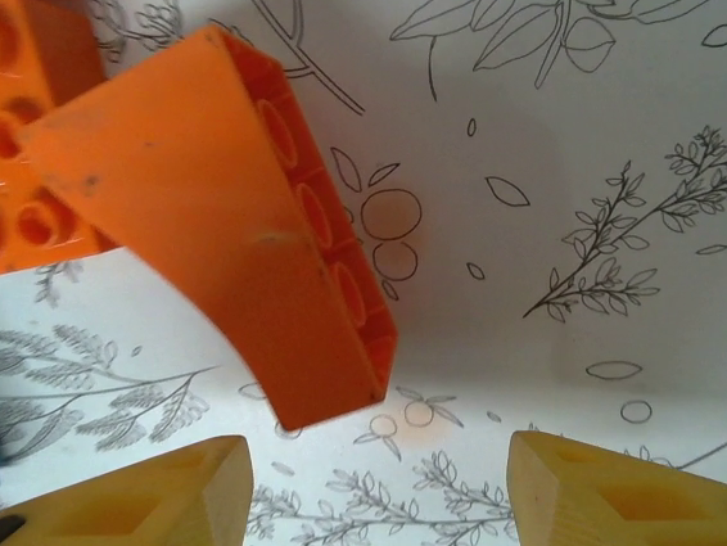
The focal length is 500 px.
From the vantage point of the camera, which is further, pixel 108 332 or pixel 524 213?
pixel 108 332

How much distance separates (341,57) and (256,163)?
1.51 inches

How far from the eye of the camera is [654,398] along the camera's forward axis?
108 mm

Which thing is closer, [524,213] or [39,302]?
[524,213]

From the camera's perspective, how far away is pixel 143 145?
0.077m

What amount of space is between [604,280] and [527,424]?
1.44 inches

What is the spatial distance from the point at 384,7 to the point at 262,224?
0.052 meters

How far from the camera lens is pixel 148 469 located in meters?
0.077

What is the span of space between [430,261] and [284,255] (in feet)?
0.130

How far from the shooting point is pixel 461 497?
0.120m

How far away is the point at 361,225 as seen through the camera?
108mm

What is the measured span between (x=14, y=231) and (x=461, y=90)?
9.0cm

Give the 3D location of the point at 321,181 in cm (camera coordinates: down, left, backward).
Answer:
(-1.8, 0.8, -9.7)

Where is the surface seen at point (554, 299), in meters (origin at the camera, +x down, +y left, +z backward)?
(0.006, -0.041, -0.106)

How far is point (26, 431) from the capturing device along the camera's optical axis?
0.133 m

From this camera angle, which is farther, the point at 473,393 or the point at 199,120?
the point at 473,393

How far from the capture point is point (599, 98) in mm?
95

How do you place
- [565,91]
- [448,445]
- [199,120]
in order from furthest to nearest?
1. [448,445]
2. [565,91]
3. [199,120]

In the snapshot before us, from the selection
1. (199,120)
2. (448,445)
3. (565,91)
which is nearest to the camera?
(199,120)

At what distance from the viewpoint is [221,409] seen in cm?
12.3

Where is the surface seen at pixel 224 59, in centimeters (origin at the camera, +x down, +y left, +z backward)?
(-3.1, 2.0, -7.3)

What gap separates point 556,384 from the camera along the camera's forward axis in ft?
0.361

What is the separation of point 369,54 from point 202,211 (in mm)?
48
